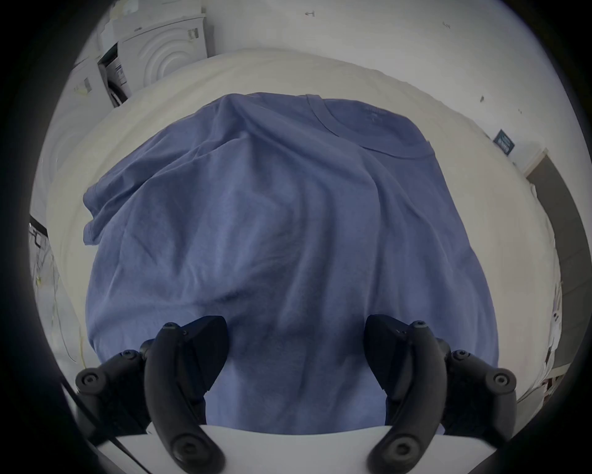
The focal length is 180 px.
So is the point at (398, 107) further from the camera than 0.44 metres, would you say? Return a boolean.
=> False
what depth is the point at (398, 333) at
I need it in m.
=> Roughly 0.067 metres from the viewpoint.
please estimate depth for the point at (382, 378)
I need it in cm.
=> The depth is 6.6 centimetres.
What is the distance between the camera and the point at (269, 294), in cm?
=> Maybe 10.7 centimetres.
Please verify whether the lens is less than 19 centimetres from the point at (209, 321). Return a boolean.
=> True
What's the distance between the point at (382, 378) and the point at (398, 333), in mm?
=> Roughly 30 millimetres in a straight line.
